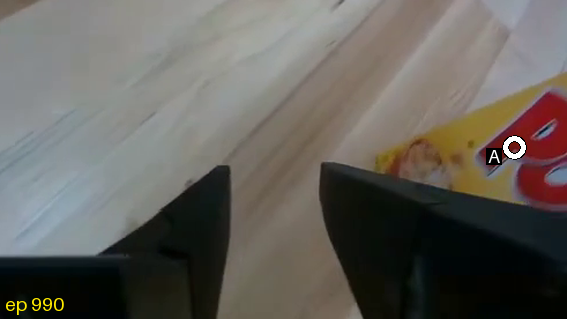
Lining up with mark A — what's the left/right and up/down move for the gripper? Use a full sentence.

Aligning the claw with mark A in the gripper frame takes 8.2 cm to the right and 0.3 cm up.

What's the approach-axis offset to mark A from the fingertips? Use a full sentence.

Moving straight along its axis, the tool tip reaches the level of mark A after 1.7 cm.

